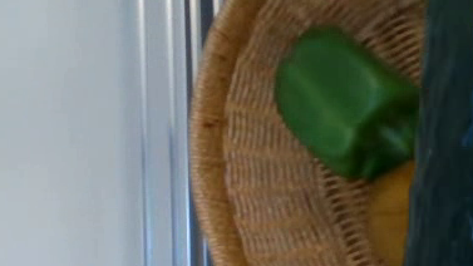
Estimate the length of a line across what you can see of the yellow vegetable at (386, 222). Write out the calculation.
Actual size ~ 4.9 cm
Opposite edges: (382, 260), (393, 171)
Apparent size = sqrt((393 - 382)**2 + (260 - 171)**2) = 90 px
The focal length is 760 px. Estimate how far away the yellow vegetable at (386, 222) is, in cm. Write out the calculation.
Distance = focal length * actual size / apparent size = 760 * 4.9 / 90 = 41.4 cm
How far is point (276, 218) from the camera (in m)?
0.475
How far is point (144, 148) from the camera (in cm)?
60.9
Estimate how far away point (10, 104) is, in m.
0.573
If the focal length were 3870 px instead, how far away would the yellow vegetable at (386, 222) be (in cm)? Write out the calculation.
Distance = focal length * actual size / apparent size = 3870 * 4.9 / 90 = 210.7 cm
